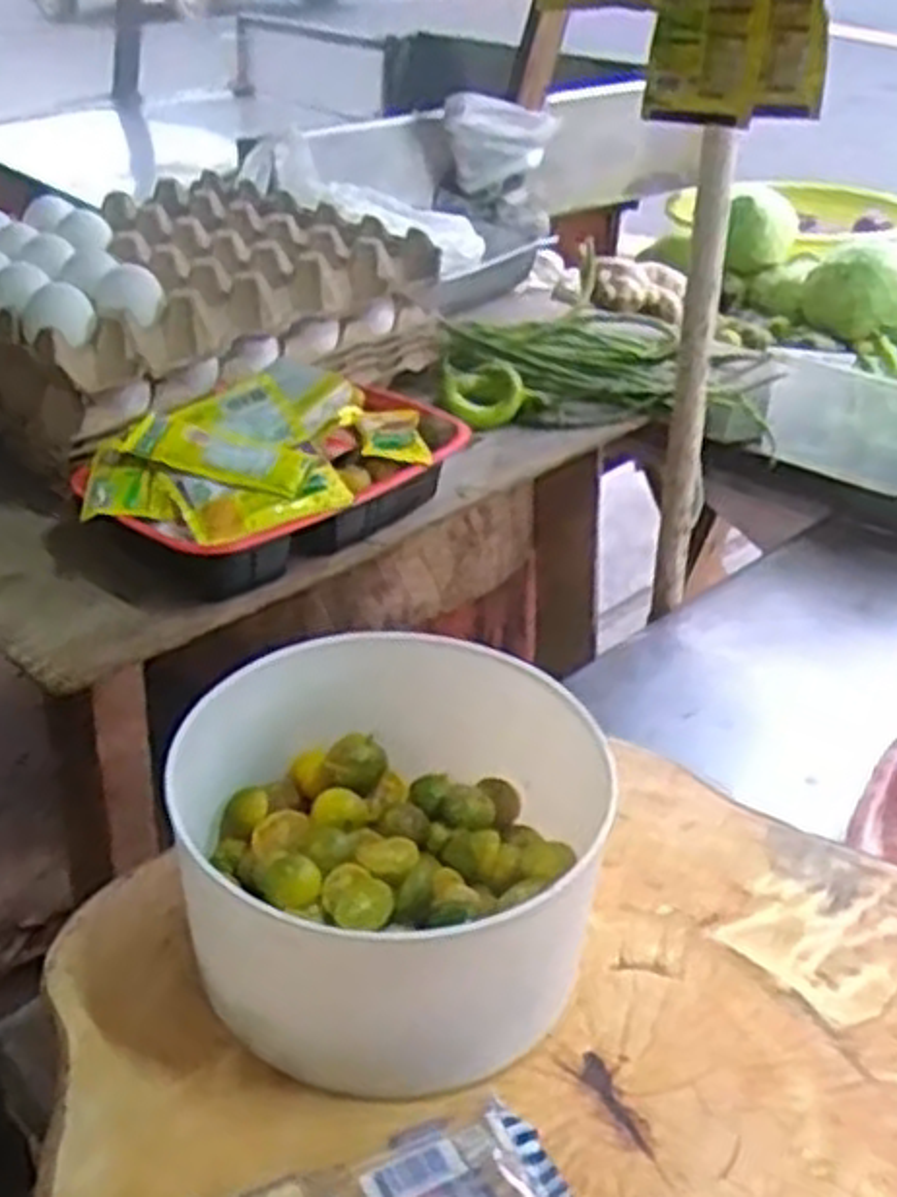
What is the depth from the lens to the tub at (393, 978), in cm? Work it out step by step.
Opposite edges: (390, 632), (390, 1099)
Physical span across the view ≈ 18.7 cm
Span in pixels = 1099 - 632 = 467 px
Focal length ≈ 1220 px
Distance from the camera = focal length × physical span / span in pixels = 1220 × 18.7 / 467 = 48.9 cm
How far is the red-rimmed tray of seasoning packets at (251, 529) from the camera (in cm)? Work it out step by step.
Opposite edges: (131, 548), (457, 418)
Physical span across the view ≈ 20.0 cm
Span in pixels = √((457 - 131)² + (548 - 418)²) = 351 px
Distance from the camera = focal length × physical span / span in pixels = 1220 × 20.0 / 351 = 69.5 cm
